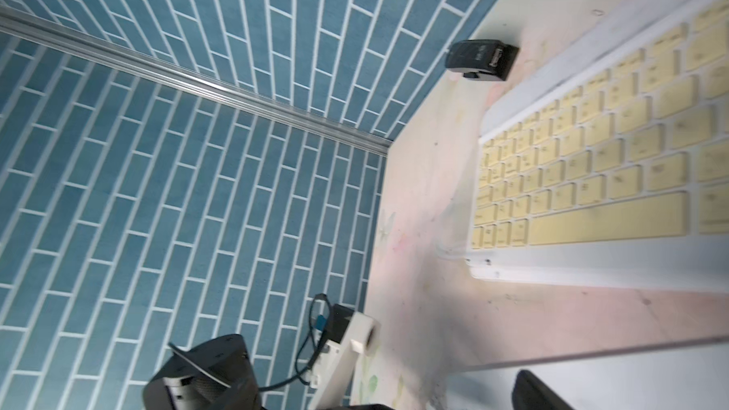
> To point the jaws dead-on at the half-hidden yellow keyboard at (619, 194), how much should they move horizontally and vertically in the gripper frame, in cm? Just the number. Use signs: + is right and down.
[12.1, -4.0]
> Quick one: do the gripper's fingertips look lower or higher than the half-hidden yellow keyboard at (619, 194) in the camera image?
lower
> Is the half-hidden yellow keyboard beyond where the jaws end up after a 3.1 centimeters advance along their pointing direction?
yes
